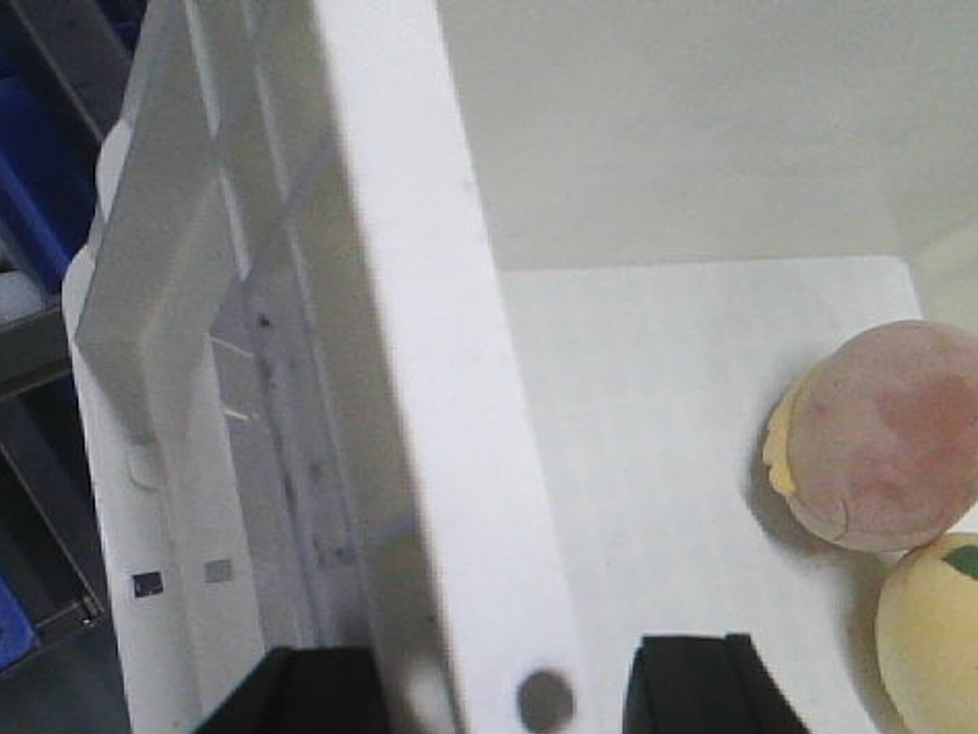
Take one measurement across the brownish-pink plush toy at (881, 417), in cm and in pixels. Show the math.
Physical span ~ 7.1 cm
Opposite edges: (829, 357), (963, 511)
Span in pixels = sqrt((963 - 829)**2 + (511 - 357)**2) = 204 px
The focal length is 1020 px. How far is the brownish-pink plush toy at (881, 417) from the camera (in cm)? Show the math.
Distance from the camera = focal length * physical span / span in pixels = 1020 * 7.1 / 204 = 35.5 cm
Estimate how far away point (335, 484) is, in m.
0.123
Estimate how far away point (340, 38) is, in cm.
10.5
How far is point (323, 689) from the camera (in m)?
0.100
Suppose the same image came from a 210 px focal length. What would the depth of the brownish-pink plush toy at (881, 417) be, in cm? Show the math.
Distance from the camera = focal length * physical span / span in pixels = 210 * 7.1 / 204 = 7.3 cm
